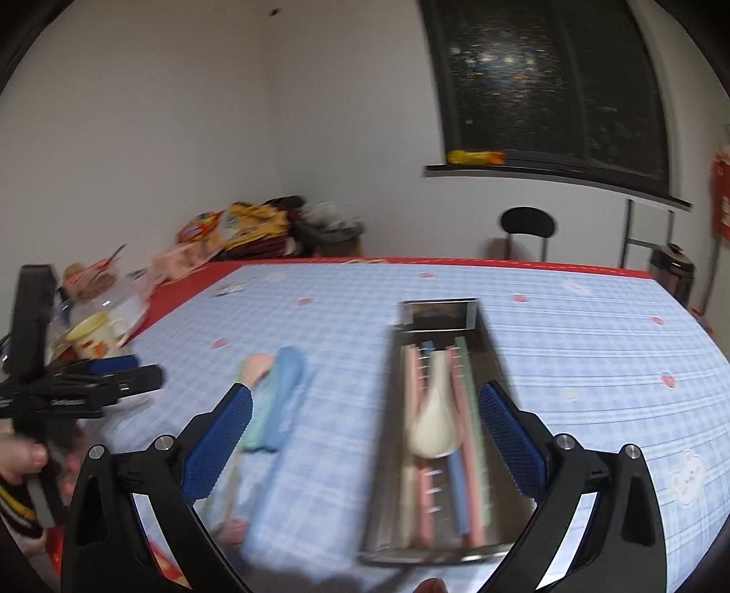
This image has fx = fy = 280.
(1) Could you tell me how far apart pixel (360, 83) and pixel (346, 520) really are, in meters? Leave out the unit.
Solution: 1.478
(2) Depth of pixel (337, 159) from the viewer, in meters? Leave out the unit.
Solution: 1.240
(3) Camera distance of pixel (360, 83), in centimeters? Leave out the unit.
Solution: 102.9
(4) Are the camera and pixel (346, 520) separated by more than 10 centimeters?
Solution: yep
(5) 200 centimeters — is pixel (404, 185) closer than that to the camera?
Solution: yep
